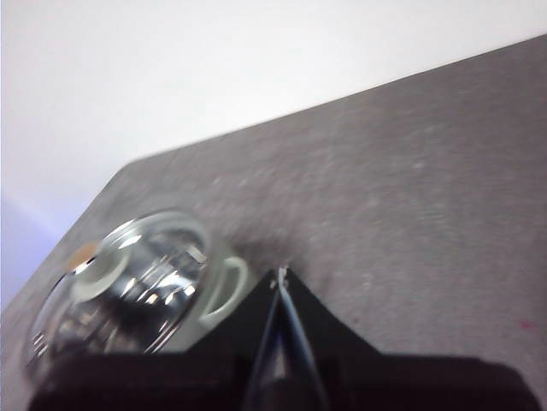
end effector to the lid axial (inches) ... 12.5
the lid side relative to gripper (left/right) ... left
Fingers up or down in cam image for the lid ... down
